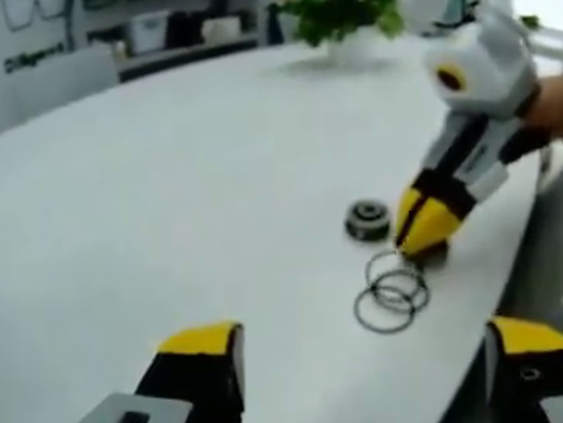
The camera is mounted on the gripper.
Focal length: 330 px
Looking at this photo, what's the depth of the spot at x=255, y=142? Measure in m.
0.498 m
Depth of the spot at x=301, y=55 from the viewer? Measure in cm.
111.4 cm
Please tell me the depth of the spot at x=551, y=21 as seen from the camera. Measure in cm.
285.4 cm
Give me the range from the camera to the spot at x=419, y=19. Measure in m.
4.111 m
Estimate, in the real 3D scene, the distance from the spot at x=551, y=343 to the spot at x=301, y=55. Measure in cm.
120.4 cm
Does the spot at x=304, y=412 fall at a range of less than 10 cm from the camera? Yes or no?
no
